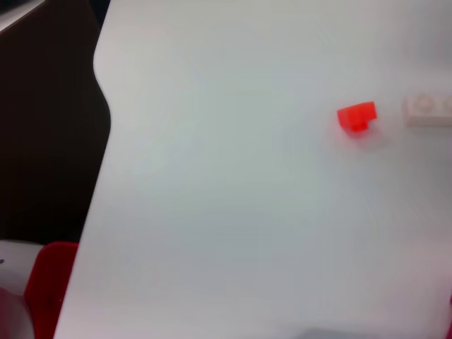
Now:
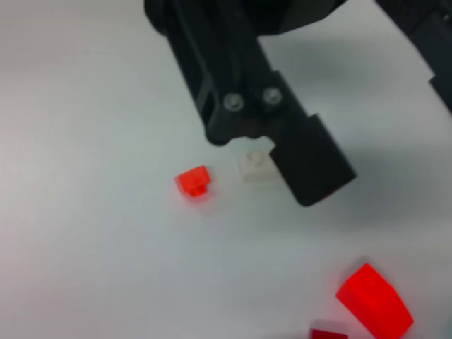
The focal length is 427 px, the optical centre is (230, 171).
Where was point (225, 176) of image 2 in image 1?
[388, 117]
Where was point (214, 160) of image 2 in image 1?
[378, 99]
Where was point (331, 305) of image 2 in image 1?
out of view
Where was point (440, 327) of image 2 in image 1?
out of view
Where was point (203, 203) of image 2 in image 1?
[363, 140]
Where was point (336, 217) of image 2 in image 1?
out of view
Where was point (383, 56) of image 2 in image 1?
out of view
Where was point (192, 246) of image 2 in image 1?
[349, 179]
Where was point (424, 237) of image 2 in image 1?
out of view
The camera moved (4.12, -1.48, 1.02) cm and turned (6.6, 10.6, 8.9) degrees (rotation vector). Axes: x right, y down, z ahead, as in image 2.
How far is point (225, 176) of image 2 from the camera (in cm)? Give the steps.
Match in image 1: (388, 117)
Lens distortion: small
Corrected for the turn = (388, 117) rotated by (-6.6, -10.6, -8.9) degrees = (296, 151)
Disparity in x = 296 − 225 = 71 px
Pixels from centre = 296 − 230 = 66 px
Depth = (focal length × move right − pixels from centre × move ahead) ÷ disparity = (427 × 4.12 − 66 × 1.02) ÷ 71 = (1759.24 − 67.32) ÷ 71 = 1691.92 ÷ 71 = 23.8 cm
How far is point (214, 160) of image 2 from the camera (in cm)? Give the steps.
Match in image 1: (378, 99)
Lens distortion: small
Corrected for the turn = (378, 99) rotated by (-6.6, -10.6, -8.9) degrees = (284, 136)
Disparity in x = 284 − 214 = 70 px
Pixels from centre = 284 − 230 = 54 px
Depth = (focal length × move right − pixels from centre × move ahead) ÷ disparity = (427 × 4.12 − 54 × 1.02) ÷ 70 = (1759.24 − 55.08) ÷ 70 = 1704.16 ÷ 70 = 24.3 cm
